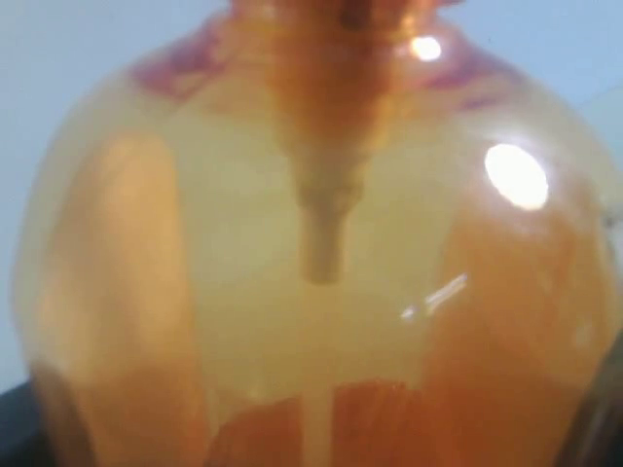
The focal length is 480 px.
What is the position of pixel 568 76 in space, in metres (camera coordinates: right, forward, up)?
(0.231, 0.433, 0.121)

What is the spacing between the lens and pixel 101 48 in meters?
0.32

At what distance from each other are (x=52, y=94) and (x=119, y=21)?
0.218 feet

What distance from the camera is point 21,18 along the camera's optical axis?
0.997ft

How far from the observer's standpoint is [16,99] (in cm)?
31.8

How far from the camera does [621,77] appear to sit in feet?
1.44

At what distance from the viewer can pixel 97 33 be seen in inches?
12.59

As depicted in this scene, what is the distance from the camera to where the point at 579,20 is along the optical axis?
41.8 cm

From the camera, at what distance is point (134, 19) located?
32.5 cm

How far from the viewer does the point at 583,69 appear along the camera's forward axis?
0.43m

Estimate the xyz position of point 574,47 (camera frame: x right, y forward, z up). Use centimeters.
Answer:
(23.2, 42.5, 14.4)

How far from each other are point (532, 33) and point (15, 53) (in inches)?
15.55

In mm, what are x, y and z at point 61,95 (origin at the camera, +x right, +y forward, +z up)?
(-167, 326, 78)

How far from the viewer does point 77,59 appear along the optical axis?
1.053ft
